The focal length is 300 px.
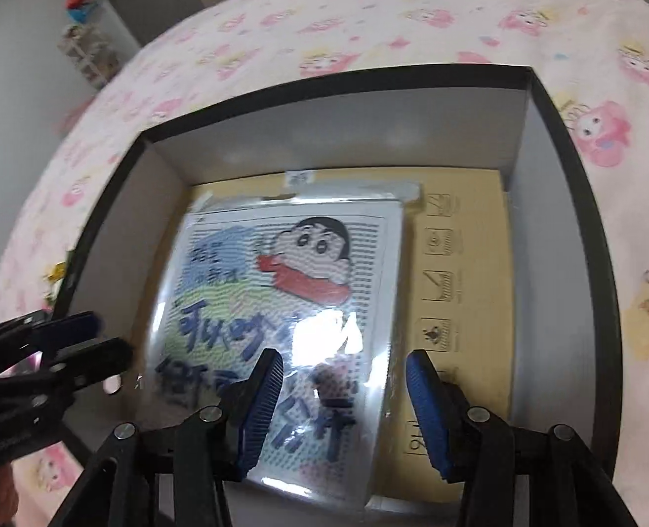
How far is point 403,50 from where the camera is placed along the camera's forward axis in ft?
1.00

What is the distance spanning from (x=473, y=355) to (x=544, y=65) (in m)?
0.33

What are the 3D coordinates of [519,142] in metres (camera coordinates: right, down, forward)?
(0.123, -0.079, 0.154)

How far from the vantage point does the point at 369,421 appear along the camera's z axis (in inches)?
5.18

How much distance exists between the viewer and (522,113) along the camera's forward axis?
0.445 ft

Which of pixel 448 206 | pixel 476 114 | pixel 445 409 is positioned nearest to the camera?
pixel 445 409

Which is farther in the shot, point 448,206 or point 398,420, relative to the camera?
point 448,206

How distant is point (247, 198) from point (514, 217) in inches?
7.55

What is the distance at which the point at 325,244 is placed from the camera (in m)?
0.18

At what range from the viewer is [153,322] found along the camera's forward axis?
8.07 inches

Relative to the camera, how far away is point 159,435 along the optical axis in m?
0.07

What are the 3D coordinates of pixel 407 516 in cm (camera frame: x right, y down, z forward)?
(4.2, 13.5, 11.6)

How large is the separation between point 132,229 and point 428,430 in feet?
0.84

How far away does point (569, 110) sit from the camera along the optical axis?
18.1cm

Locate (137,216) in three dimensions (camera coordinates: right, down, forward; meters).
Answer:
(-0.162, -0.042, 0.225)

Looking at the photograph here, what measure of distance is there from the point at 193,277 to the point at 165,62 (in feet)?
2.58

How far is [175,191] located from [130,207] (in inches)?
2.15

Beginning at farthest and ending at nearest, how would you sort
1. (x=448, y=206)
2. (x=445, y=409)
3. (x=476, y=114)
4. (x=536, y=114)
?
(x=448, y=206) > (x=476, y=114) > (x=536, y=114) > (x=445, y=409)

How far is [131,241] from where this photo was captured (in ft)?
0.73

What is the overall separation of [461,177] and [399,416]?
0.508 ft

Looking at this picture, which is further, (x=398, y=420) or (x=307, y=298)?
(x=307, y=298)

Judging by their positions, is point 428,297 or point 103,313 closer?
point 428,297

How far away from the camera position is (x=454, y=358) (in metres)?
0.14
